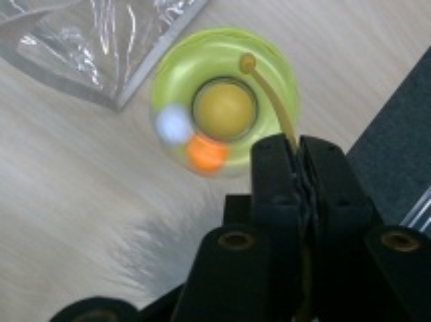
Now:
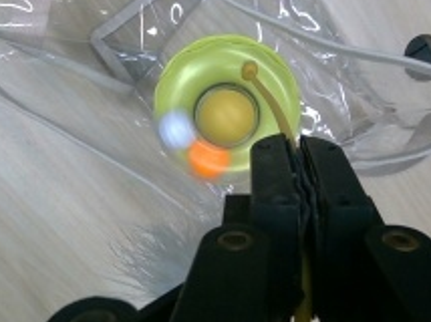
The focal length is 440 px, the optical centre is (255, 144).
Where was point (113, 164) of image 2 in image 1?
out of view
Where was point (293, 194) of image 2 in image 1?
on the gripper
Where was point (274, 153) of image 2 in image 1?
on the gripper
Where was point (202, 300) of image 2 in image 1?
on the gripper
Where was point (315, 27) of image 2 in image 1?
out of view
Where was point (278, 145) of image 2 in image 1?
on the gripper
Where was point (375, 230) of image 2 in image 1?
on the gripper
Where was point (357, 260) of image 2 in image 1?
on the gripper
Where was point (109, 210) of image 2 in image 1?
out of view
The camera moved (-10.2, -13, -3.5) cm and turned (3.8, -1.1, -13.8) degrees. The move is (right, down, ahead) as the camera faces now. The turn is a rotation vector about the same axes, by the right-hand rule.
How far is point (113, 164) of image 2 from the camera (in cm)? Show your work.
In image 1: out of view, so can't triangulate
Estimated depth ≈ 42.2 cm
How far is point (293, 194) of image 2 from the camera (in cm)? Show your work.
In image 1: it moves with the camera, so can't triangulate
Estimated depth ≈ 8.3 cm
